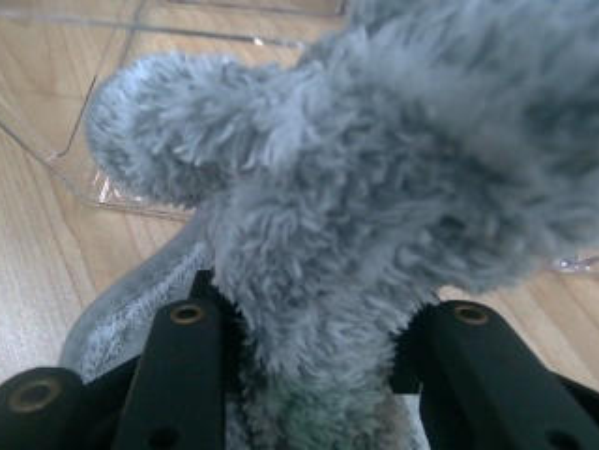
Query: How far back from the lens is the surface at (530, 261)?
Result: 2.4 in, roughly.
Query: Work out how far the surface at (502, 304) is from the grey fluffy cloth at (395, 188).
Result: Best guess: 3.6 in.
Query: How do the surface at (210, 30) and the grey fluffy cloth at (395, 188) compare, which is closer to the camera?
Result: The grey fluffy cloth at (395, 188) is nearer the lens.
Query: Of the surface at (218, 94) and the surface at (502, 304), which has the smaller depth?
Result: The surface at (218, 94) is closest.
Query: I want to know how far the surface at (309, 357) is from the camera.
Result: About 2.8 in.
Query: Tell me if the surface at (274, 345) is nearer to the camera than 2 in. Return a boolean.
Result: false
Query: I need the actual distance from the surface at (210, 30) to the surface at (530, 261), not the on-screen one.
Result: They're about 6.1 in apart.
